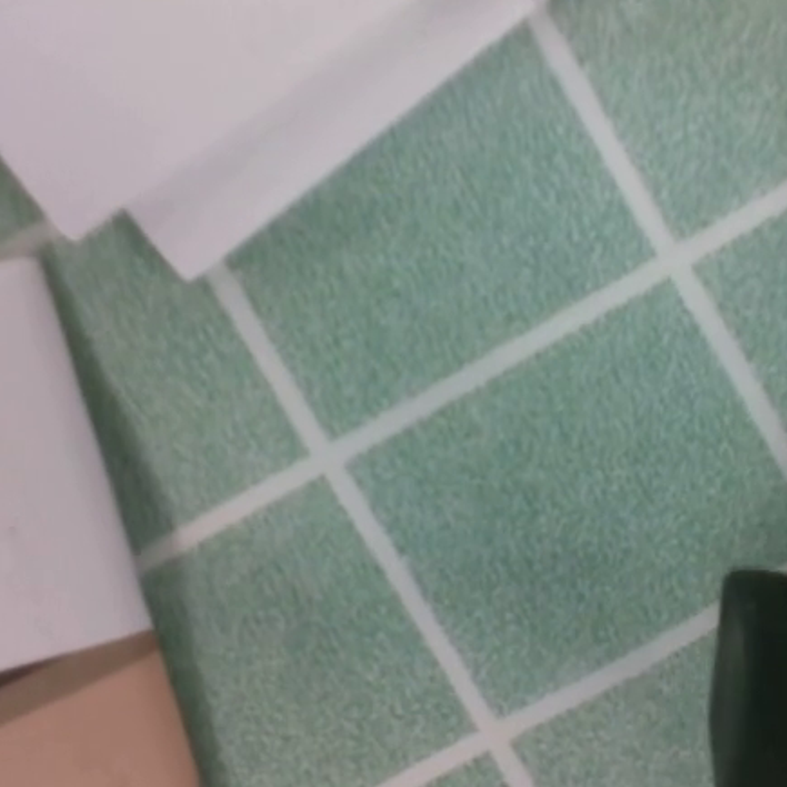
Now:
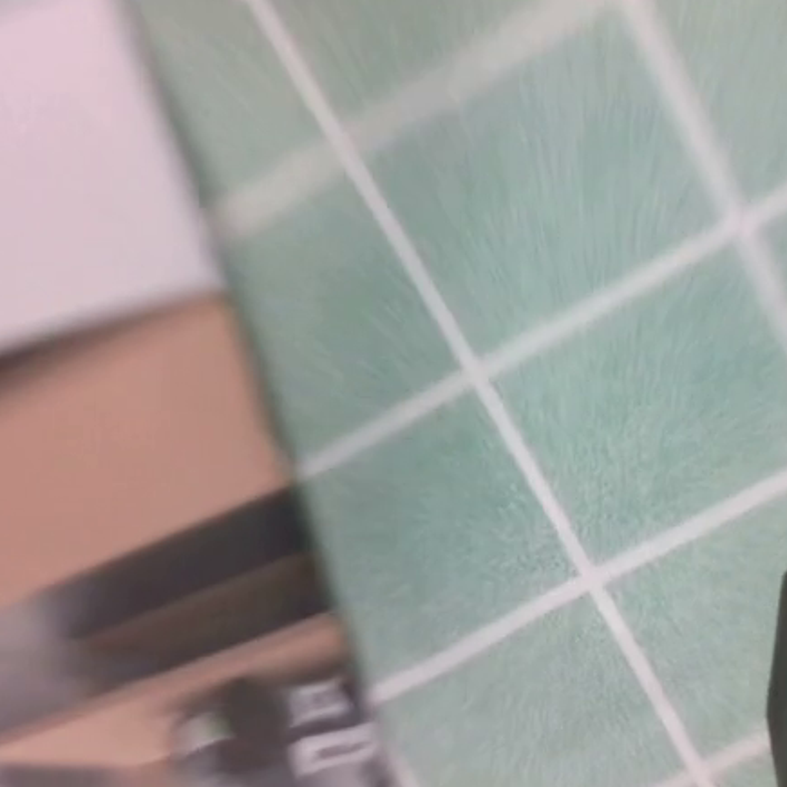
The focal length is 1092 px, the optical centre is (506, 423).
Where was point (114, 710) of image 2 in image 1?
out of view
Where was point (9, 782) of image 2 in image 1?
out of view
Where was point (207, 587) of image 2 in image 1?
out of view
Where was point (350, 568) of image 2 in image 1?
out of view
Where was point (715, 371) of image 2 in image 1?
out of view
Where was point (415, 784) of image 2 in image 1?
out of view
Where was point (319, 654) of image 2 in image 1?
out of view
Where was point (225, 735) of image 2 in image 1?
out of view
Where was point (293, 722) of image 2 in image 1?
out of view
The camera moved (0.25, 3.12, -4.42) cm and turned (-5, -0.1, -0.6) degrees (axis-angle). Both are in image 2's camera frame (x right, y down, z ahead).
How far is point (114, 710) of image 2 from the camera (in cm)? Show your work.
Match in image 1: out of view, so can't triangulate
Depth by eye ≈ 19.4 cm
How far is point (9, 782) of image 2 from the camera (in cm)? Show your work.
Match in image 1: out of view, so can't triangulate
Depth by eye ≈ 19.9 cm
